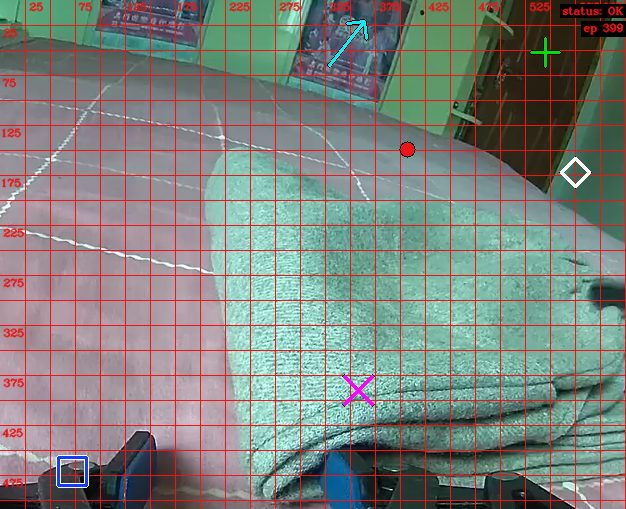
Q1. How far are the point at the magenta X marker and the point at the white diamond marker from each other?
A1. Roughly 3.22 m

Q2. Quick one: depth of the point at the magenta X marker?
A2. Roughly 0.14 m

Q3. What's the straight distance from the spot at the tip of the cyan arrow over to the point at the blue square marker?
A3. Roughly 2.00 m

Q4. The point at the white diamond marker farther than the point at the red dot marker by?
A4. Roughly 1.93 m

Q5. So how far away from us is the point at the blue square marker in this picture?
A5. Roughly 0.09 m

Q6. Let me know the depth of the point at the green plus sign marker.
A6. Roughly 2.51 m

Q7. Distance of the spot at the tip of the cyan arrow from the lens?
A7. Roughly 1.82 m

